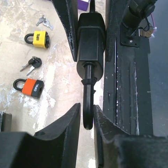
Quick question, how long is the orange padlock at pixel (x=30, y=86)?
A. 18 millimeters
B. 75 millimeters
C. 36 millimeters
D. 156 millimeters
B.
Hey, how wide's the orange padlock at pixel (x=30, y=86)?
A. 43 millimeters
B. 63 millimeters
A.
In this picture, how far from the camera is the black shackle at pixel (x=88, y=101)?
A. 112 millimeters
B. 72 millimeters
A.
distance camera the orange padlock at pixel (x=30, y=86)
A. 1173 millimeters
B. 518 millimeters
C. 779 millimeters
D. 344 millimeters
D.
